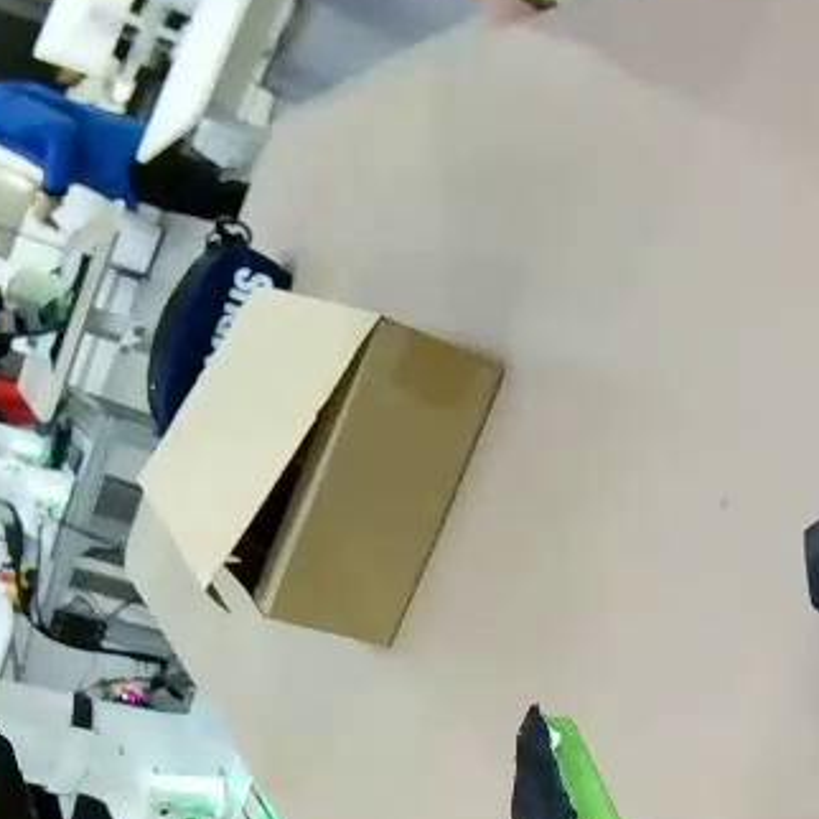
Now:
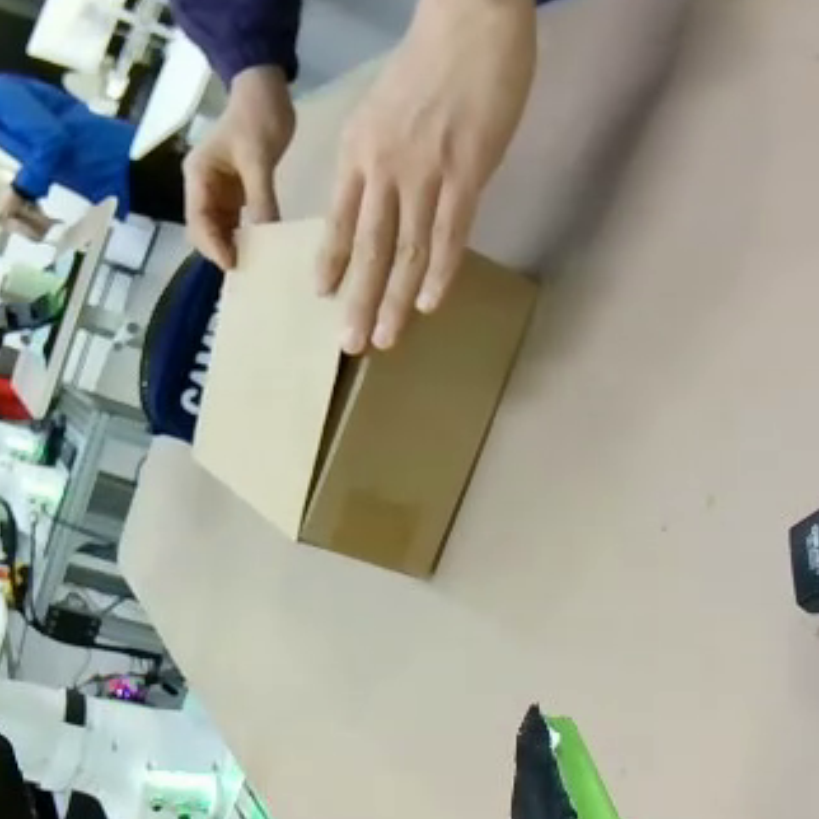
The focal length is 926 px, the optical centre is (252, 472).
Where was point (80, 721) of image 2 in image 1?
[87, 724]
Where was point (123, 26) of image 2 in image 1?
[129, 30]
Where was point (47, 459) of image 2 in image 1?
[53, 462]
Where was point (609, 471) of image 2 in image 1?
[620, 474]
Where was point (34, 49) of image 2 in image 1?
[41, 52]
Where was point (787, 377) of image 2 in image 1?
[799, 379]
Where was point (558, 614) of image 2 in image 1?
[569, 617]
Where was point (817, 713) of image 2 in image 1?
out of view
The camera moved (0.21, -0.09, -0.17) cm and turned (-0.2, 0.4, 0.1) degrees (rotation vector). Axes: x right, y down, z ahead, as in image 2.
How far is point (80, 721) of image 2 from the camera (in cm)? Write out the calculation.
Match in image 1: (87, 724)
Lens distortion: too large to triangulate
Estimated depth ≈ 98.0 cm
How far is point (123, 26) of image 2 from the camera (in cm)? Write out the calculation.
Match in image 1: (129, 30)
Lens distortion: too large to triangulate
Estimated depth ≈ 436.4 cm
